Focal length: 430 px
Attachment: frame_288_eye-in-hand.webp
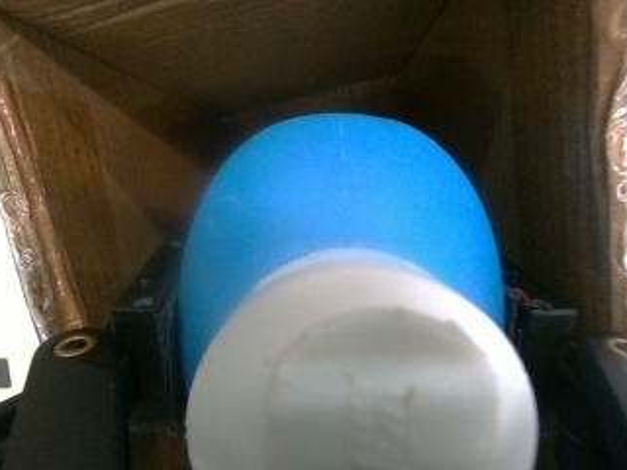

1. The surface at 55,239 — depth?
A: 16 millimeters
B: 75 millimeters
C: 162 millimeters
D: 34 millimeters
B
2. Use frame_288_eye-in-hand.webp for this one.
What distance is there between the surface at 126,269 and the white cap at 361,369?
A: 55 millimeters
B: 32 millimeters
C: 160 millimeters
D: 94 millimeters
A
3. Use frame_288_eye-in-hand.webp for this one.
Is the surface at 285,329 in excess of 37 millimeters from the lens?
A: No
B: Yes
B
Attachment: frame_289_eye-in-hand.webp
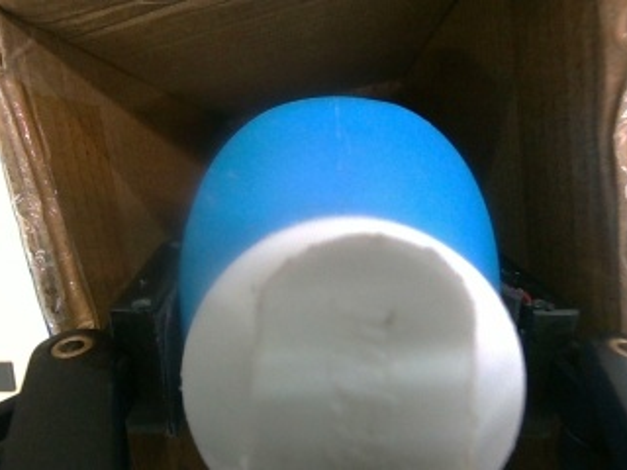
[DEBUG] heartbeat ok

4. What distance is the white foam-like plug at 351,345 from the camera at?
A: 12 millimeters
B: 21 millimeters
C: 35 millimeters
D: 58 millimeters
D
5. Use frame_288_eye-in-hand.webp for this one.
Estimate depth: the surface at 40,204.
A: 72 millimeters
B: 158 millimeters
A
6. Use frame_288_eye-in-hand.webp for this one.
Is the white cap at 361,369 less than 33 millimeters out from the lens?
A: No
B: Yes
A
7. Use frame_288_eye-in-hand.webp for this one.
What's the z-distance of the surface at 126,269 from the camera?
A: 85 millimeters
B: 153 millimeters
A
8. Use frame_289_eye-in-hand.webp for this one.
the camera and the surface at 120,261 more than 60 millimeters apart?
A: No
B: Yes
B
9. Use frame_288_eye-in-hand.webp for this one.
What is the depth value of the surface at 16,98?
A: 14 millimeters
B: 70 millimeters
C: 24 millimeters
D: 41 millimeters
B
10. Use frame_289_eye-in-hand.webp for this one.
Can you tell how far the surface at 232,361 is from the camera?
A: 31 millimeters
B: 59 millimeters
B
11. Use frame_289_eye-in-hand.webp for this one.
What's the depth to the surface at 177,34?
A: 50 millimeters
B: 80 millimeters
B
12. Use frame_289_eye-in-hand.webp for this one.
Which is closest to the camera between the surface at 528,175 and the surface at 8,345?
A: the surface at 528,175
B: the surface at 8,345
A
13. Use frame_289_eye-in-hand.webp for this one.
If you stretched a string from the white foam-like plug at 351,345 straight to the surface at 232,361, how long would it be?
17 millimeters.
